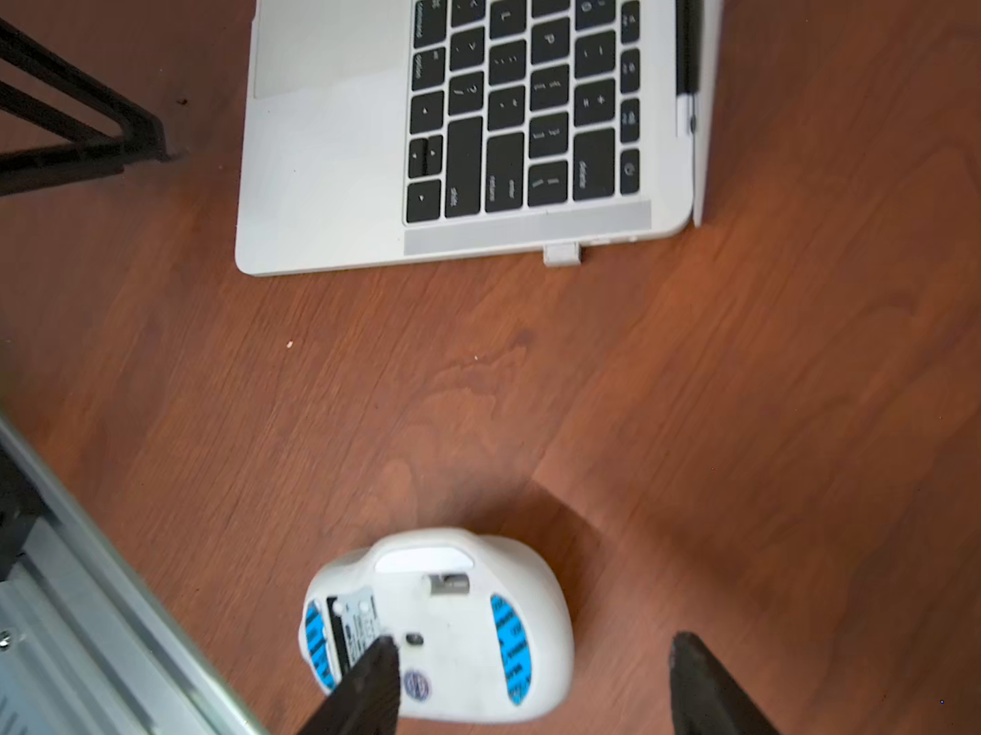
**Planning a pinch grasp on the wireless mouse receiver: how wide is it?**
64 mm

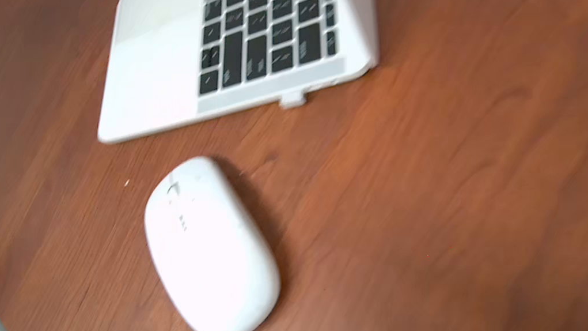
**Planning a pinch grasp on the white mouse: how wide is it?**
63 mm

